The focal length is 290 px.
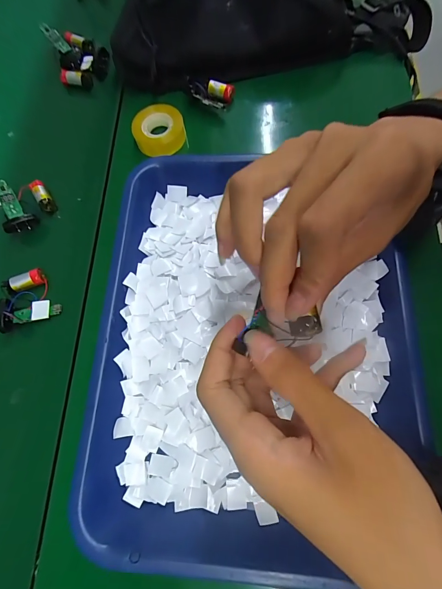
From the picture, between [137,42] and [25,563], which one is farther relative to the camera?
[137,42]

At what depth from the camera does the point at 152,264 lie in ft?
0.871

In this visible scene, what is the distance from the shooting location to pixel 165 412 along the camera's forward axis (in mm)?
240

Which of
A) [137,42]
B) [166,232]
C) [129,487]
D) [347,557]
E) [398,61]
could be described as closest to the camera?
[347,557]

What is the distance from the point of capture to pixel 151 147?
32.7 cm

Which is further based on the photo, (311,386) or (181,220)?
(181,220)

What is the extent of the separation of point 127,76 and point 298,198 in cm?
33.8

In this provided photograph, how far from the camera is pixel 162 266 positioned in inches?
10.41

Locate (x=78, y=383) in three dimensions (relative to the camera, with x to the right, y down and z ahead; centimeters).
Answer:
(-15.6, 9.8, 31.6)

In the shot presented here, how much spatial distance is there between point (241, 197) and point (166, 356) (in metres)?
0.156

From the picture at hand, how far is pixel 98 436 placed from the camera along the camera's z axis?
0.229m

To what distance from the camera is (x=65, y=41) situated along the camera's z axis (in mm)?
366

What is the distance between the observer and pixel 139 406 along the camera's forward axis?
23.9 centimetres

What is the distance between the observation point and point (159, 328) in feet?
0.807

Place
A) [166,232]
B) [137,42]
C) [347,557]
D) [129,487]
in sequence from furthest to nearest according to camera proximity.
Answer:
[137,42] → [166,232] → [129,487] → [347,557]

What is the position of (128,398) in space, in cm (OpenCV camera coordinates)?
(-7.8, 8.7, 24.1)

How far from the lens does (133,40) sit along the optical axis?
1.065 ft

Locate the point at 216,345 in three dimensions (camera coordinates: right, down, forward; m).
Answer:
(-0.002, 0.028, 0.161)

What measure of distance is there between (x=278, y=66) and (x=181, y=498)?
47.1 cm

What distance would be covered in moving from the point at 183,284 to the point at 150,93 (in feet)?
0.873

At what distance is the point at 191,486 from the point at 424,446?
0.175m

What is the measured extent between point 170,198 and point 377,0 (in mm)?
387
